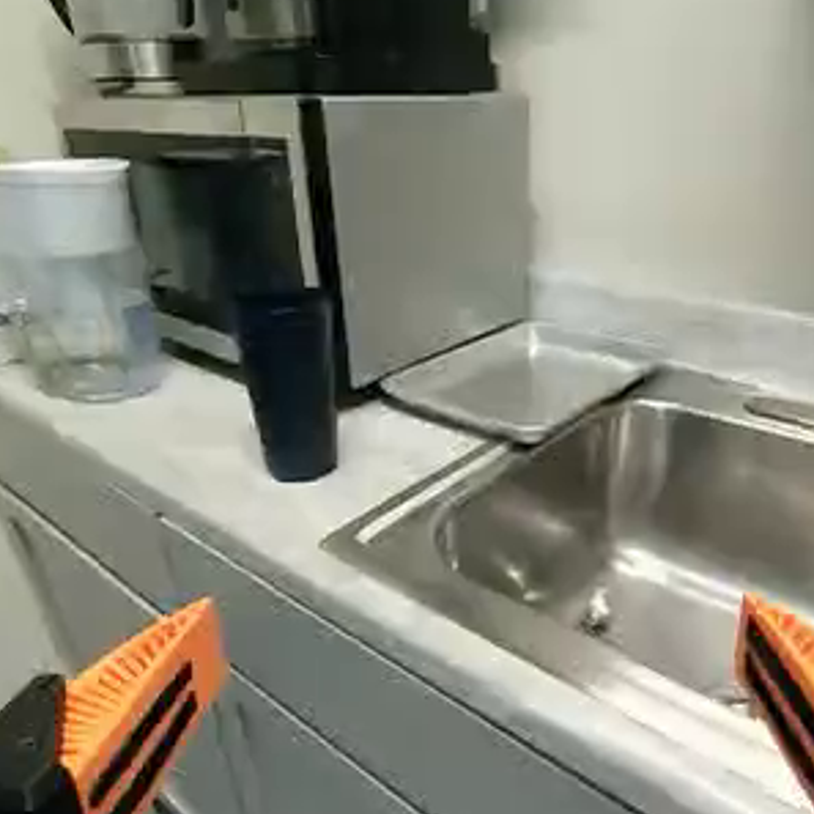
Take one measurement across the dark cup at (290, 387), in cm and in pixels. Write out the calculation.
Actual size ≈ 7.0 cm
Opposite edges: (251, 390), (333, 384)
Apparent size = √((333 − 251)² + (390 − 384)²) = 82 px
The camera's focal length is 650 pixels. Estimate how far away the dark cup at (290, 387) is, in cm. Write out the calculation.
Distance from the camera = focal length × actual size / apparent size = 650 × 7.0 / 82 = 55.5 cm
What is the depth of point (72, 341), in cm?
73.8
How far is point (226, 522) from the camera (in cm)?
56.2
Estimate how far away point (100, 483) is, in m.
0.69
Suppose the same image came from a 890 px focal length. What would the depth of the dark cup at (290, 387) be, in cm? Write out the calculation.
Distance from the camera = focal length × actual size / apparent size = 890 × 7.0 / 82 = 76.0 cm
